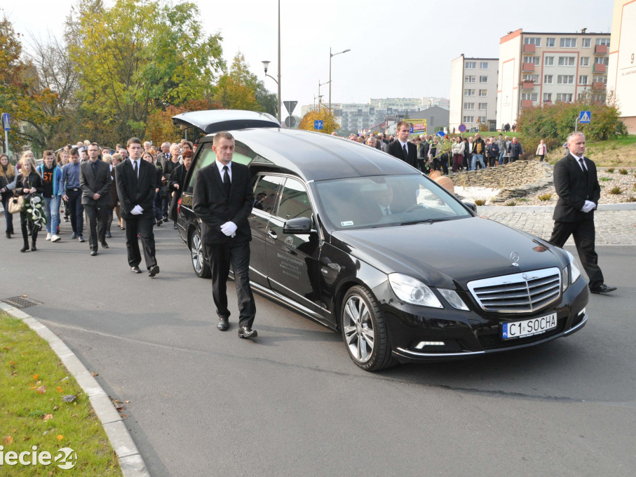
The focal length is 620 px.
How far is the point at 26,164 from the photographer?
1174 cm

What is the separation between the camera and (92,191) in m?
11.4

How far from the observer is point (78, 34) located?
131 ft

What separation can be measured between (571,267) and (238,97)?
57768mm

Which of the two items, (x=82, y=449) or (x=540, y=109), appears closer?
(x=82, y=449)

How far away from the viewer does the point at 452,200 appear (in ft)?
21.4

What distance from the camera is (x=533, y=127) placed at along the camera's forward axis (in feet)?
129

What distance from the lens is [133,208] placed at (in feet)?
30.3

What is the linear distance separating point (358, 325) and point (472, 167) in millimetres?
25136

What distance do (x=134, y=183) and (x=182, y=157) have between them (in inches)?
154

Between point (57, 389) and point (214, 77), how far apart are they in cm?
2630

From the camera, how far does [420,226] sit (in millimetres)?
5795

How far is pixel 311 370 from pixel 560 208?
13.3ft

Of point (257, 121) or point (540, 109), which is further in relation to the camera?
point (540, 109)

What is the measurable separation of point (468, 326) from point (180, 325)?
334cm

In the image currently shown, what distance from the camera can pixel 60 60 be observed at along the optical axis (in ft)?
133

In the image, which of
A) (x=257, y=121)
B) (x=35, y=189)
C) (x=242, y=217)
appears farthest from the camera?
(x=257, y=121)

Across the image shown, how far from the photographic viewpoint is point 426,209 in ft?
20.4

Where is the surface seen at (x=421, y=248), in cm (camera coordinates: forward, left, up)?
(519, -87, -9)

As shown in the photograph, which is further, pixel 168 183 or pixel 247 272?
pixel 168 183

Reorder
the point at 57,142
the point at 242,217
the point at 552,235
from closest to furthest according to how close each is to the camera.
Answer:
the point at 242,217
the point at 552,235
the point at 57,142

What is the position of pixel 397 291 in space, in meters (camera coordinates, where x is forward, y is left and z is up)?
(4.81, -0.62, -0.41)

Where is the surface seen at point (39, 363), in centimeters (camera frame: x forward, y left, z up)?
(536, 242, -109)
